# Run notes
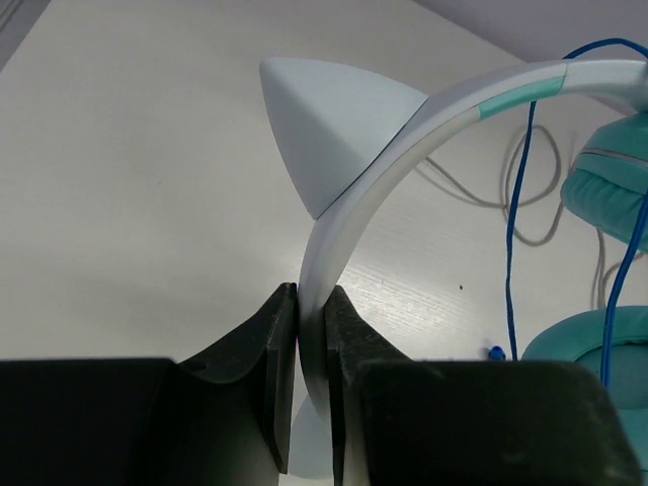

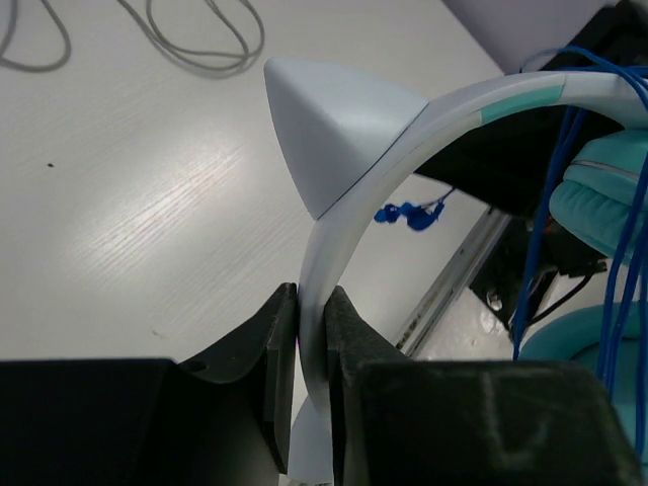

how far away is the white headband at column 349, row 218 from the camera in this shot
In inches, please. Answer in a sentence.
I'd estimate 4.4 in.

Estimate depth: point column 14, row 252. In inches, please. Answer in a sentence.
I'd say 13.1 in.

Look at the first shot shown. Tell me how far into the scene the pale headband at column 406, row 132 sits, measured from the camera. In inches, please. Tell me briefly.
Looks like 4.2 in.

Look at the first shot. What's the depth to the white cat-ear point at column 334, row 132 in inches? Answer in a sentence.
It's about 4.3 in away.

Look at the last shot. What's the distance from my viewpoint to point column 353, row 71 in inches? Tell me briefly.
About 4.5 in from the camera.

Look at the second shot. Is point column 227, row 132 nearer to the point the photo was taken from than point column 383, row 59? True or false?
true

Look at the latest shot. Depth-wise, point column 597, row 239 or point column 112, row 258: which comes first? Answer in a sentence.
It looks like point column 597, row 239 is nearer.

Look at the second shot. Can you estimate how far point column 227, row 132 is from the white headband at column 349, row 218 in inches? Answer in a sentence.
My estimate is 14.6 in.

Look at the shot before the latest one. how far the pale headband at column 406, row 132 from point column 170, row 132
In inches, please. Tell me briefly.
Somewhere around 12.4 in.

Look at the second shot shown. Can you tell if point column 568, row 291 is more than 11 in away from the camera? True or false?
true

